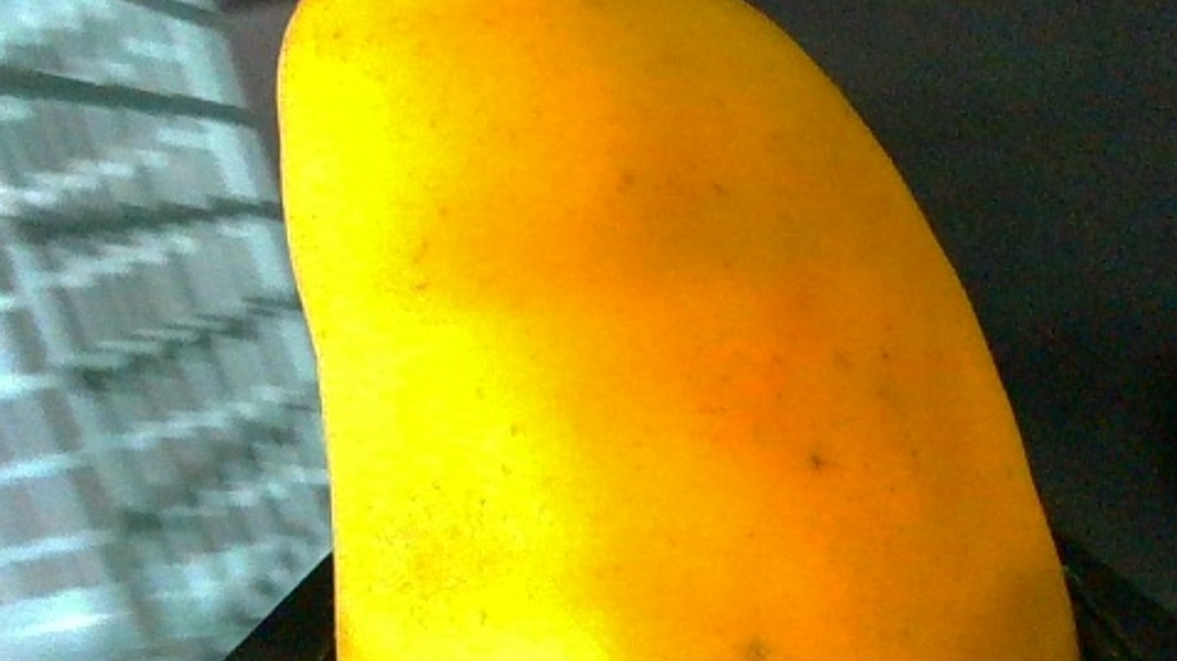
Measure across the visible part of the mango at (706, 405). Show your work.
Physical size ≈ 5.2 cm
Opposite edges: (326, 448), (996, 374)
Apparent size = √((996 - 326)² + (448 - 374)²) = 674 px
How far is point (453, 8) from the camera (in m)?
0.071
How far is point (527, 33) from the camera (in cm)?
7.0
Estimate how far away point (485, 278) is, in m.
0.067
